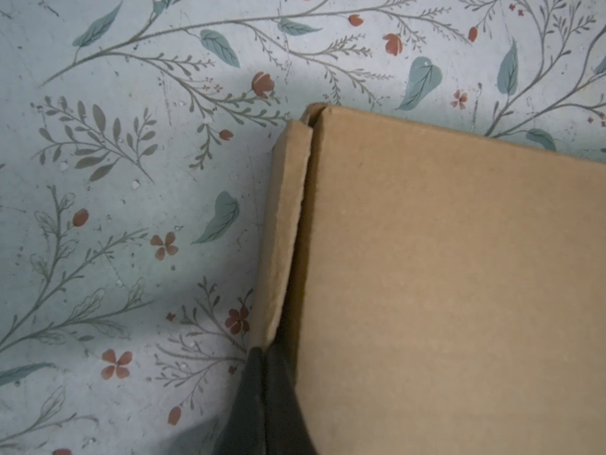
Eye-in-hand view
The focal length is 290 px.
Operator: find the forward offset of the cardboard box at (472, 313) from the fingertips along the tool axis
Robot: Approximately 1.3 centimetres.
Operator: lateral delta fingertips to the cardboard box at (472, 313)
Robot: Right: 7.6 centimetres.
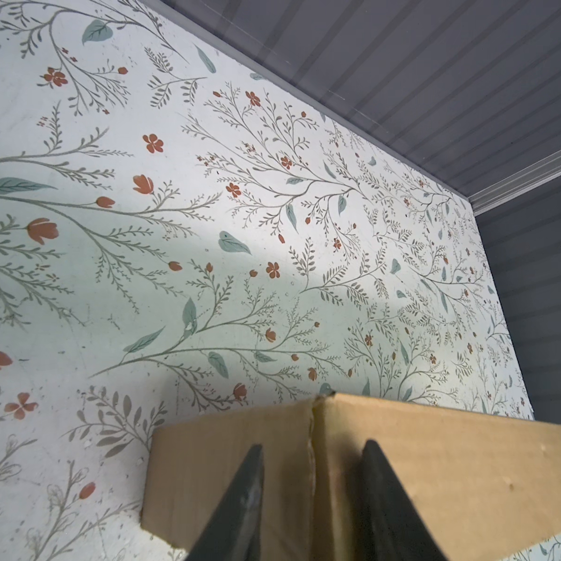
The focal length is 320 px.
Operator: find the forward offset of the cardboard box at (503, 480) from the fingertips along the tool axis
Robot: Approximately 2.6 centimetres.
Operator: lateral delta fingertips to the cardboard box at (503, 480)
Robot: Right: 8.6 centimetres.
